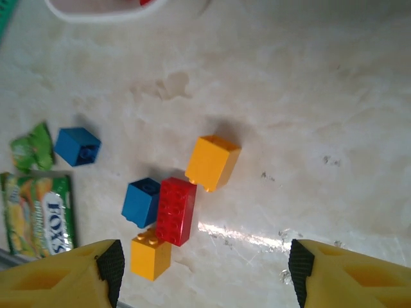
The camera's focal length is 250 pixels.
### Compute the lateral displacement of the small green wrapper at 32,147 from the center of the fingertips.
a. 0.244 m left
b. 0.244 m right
a. 0.244 m left

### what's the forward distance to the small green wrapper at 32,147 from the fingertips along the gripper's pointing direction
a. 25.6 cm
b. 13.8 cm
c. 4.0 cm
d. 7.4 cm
a. 25.6 cm

